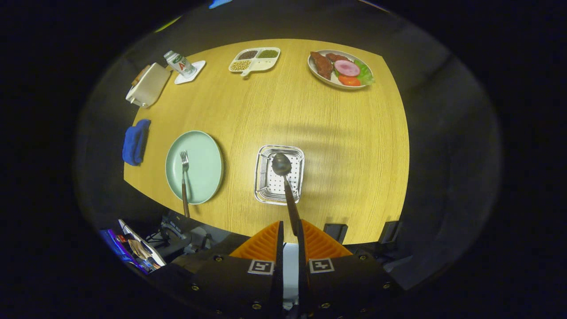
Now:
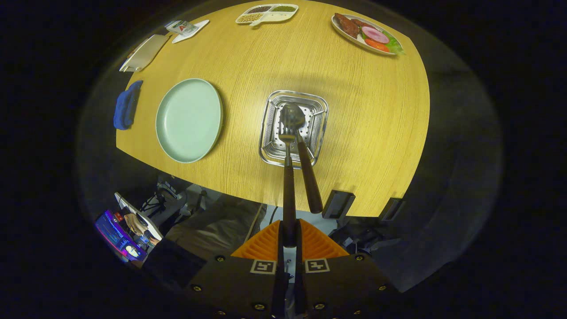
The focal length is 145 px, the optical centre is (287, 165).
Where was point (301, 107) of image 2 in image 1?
[288, 156]
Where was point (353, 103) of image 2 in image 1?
[333, 145]
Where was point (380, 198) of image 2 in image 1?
[375, 224]
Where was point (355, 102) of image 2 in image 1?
[334, 144]
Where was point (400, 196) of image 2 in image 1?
[396, 218]
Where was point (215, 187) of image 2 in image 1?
[220, 225]
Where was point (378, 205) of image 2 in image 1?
[375, 231]
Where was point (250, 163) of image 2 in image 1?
[250, 205]
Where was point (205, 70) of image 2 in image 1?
[206, 122]
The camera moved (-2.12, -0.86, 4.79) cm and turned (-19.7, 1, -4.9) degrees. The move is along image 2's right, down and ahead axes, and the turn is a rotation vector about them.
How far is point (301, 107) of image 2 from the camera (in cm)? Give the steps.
Match in image 1: (288, 156)
Lens distortion: too large to triangulate
Depth ≈ 24.3 cm
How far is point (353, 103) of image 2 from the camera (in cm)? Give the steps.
Match in image 1: (333, 145)
Lens distortion: too large to triangulate
Depth ≈ 24.0 cm
